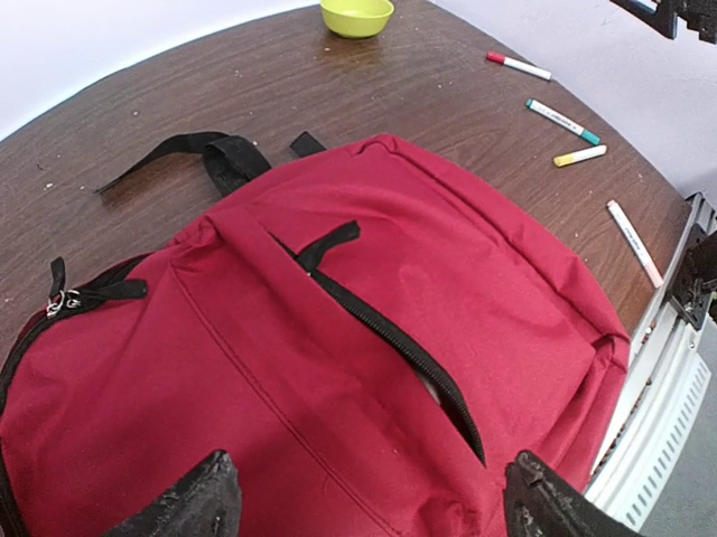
The range from the camera to the table located at (134, 101) is 39 centimetres.
Relative to the camera, point (624, 469) sits at a depth of 26 centimetres.
Depth comparison of point (577, 19) and the student bag located at (504, 302): the farther is point (577, 19).
The distance of the student bag located at (504, 302) from the table located at (134, 101) is about 49 centimetres.
distance from point (421, 373) to point (570, 43) is roughly 68 centimetres
Taking depth into account, point (325, 112) and point (154, 406) are 36 centimetres apart.
